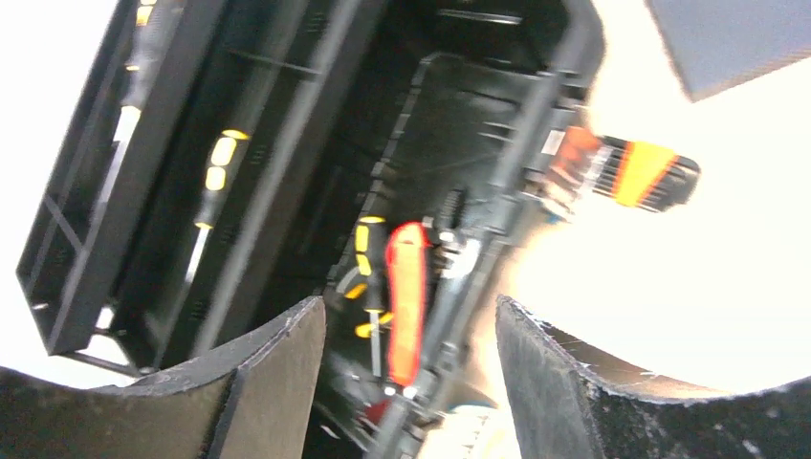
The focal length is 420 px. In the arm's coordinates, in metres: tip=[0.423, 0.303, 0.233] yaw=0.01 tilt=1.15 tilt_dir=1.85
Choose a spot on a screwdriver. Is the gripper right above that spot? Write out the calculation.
Screwdriver: at (370, 231)
Where the gripper would land: (549, 327)
Offset right in the image: about -0.128 m
Offset up in the image: about 0.081 m
Image right, in the arm's axes = (cos(yaw), sin(yaw)) = (cos(0.01), sin(0.01)) = (1.000, 0.010)
Image up, in the arm's axes = (-sin(yaw), cos(yaw)) = (-0.010, 1.000)
Move = offset right * image right + offset up * image up = -0.128 * (1.000, 0.010) + 0.081 * (-0.010, 1.000) = (-0.129, 0.080) m
New position = tip + move = (0.423, 0.303) + (-0.129, 0.080) = (0.294, 0.383) m
Distance to move = sqrt((-0.129)^2 + 0.080^2) = 0.152 m
Lined up (within 0.02 m)? 0.152 >= 0.02, so no
